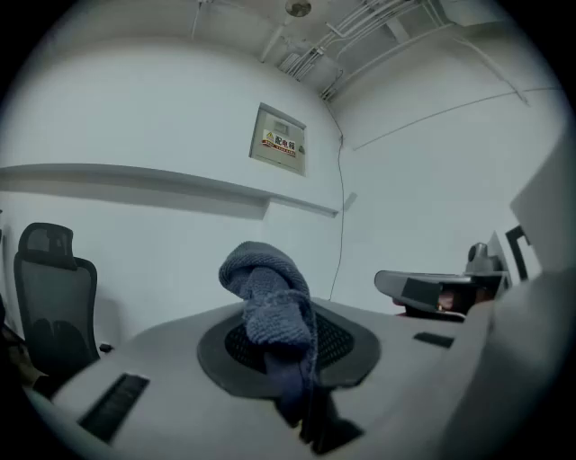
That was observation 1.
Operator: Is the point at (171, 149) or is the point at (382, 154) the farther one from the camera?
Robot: the point at (382, 154)
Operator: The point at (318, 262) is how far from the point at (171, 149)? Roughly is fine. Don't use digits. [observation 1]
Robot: one thousand two hundred twenty-seven millimetres
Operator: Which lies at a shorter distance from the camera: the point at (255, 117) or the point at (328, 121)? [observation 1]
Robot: the point at (255, 117)
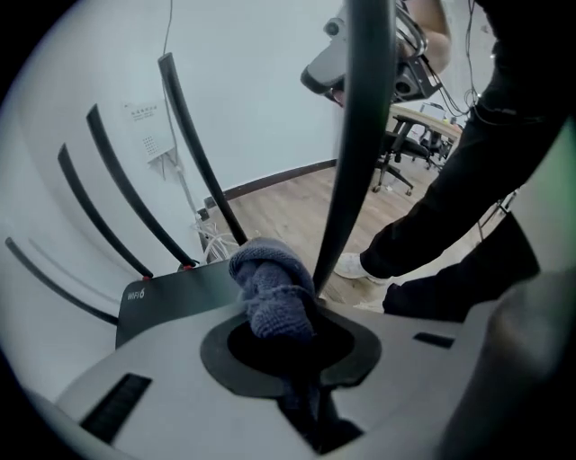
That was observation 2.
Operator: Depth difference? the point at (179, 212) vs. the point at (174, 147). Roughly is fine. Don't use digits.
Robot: one hundred fourteen millimetres
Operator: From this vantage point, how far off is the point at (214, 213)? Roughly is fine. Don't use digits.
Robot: eight hundred ninety-nine millimetres
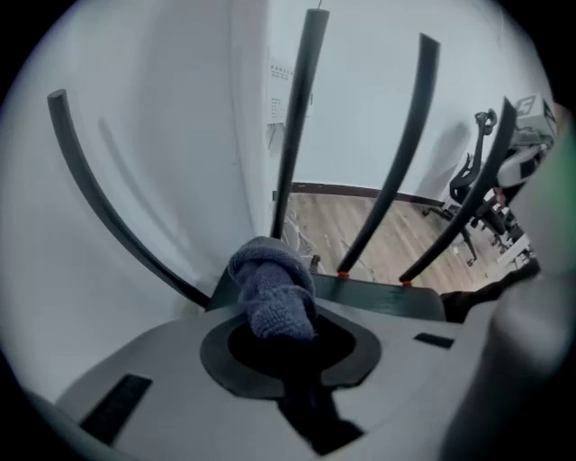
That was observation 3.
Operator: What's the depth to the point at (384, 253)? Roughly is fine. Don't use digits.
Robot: six hundred ninety-nine millimetres
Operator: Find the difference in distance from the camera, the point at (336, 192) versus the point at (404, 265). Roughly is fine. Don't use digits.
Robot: three hundred seventy-two millimetres
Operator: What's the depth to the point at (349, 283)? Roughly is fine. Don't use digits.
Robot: one hundred twenty-four millimetres
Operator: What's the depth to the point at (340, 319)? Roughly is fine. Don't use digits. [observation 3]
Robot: sixty-seven millimetres
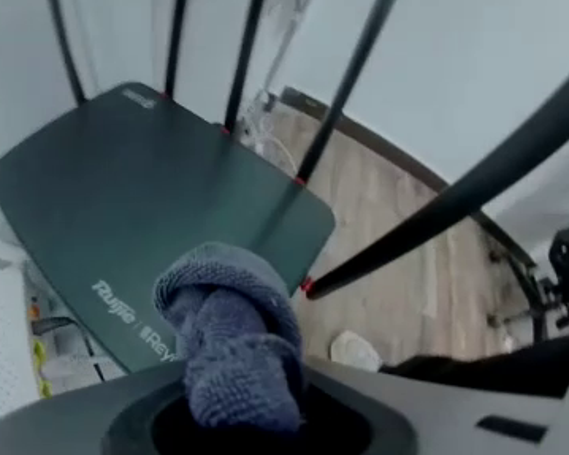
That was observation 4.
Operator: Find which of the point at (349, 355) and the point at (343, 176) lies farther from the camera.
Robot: the point at (343, 176)
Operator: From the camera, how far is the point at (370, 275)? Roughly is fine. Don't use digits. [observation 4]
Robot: seven hundred seventy-six millimetres
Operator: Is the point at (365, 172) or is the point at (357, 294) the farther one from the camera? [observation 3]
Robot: the point at (365, 172)
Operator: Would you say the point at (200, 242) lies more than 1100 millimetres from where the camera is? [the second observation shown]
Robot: no
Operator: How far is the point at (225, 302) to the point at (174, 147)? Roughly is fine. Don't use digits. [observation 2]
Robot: five hundred ninety-three millimetres
